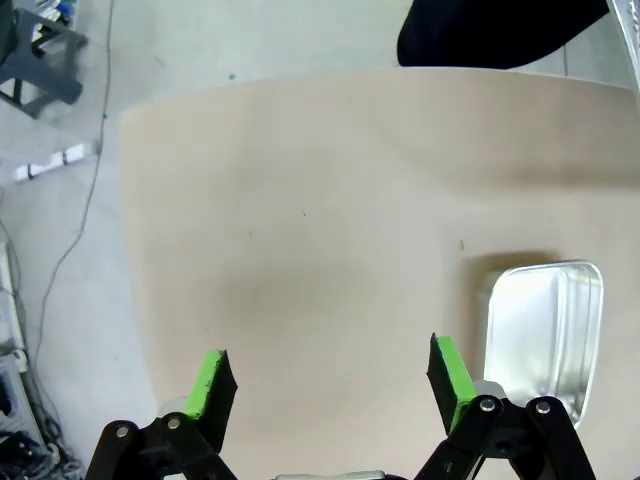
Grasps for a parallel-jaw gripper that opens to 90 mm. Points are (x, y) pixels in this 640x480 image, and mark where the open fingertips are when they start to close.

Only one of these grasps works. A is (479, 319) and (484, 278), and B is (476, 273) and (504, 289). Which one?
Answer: B

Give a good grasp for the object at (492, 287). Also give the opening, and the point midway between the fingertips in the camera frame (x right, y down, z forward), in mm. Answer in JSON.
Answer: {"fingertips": [[463, 297], [500, 300]], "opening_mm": 39, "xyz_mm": [148, 49, 307]}

